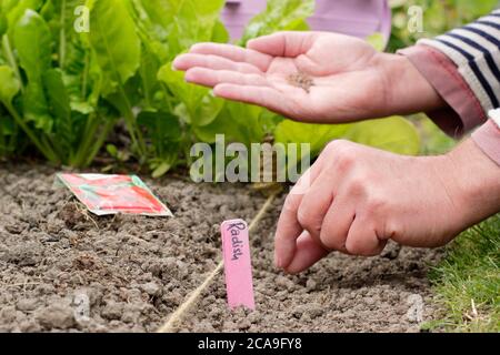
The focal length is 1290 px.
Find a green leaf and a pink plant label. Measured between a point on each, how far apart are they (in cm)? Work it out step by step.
Green leaf: at (35, 66), depth ≈ 136.0 cm
Pink plant label: at (238, 264), depth ≈ 104.5 cm
Offset across the image ≈ 28.8 cm
Depth offset = 136.0 - 104.5 = 31.5 cm
Total distance = √(offset across the image² + depth offset²) = √(28.8² + 31.5²) = 42.7 cm
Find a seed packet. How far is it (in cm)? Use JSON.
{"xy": [115, 194], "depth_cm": 119.6}
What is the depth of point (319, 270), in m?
1.18
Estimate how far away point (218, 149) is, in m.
1.38
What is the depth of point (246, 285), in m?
1.05
